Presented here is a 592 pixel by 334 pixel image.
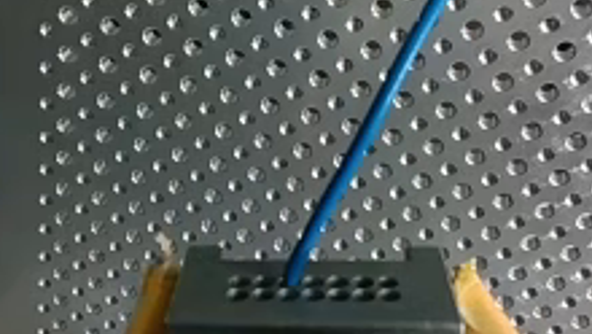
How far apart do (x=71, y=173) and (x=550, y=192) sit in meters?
0.243

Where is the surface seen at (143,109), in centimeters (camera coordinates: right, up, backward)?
(-7.5, 2.9, -40.2)

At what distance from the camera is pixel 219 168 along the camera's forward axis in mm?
413

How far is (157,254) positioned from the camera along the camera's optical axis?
0.441 meters

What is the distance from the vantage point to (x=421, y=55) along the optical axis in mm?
362

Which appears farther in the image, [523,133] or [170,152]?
[170,152]

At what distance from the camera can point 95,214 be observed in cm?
44.0

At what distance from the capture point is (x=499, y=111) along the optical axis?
1.208 feet

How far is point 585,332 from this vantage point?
1.393ft

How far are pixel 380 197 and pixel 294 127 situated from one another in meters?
0.056

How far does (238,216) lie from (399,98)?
0.357 ft

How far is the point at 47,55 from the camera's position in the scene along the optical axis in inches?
15.45

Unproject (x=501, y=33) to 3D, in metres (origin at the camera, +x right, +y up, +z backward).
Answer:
(0.088, 0.057, -0.349)

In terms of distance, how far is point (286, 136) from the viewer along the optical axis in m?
0.394

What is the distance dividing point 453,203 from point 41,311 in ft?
0.838

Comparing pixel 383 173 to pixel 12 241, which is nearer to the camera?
pixel 383 173

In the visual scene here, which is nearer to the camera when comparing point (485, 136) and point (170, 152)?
point (485, 136)

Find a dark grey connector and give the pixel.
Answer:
[316,329]

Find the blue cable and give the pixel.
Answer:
(402, 76)
